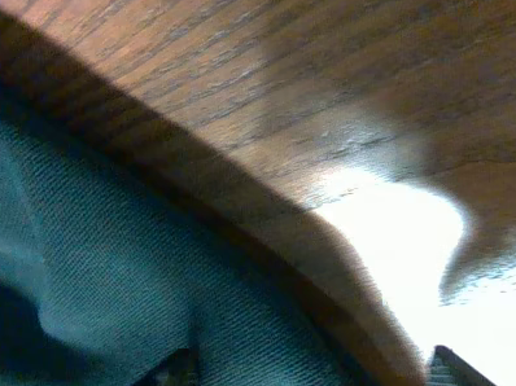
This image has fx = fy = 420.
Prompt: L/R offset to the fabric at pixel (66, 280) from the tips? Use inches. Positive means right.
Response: -2.4

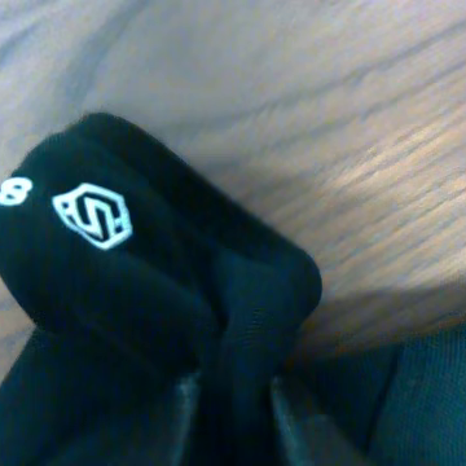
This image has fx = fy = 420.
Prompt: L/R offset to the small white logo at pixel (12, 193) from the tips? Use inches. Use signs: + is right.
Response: -2.5

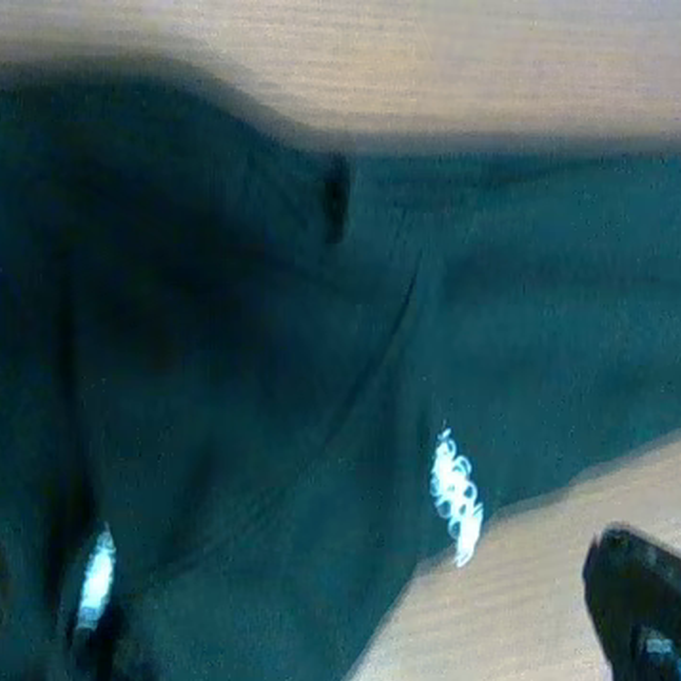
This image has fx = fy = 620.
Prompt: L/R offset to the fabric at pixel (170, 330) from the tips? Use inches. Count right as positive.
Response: -1.8

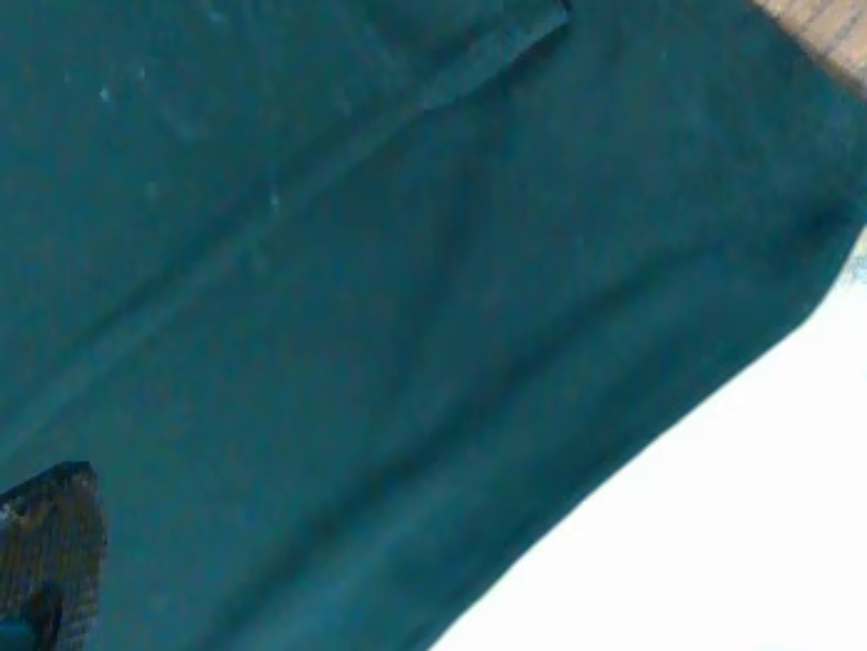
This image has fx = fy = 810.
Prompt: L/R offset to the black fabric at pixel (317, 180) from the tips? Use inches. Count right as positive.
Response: -2.4

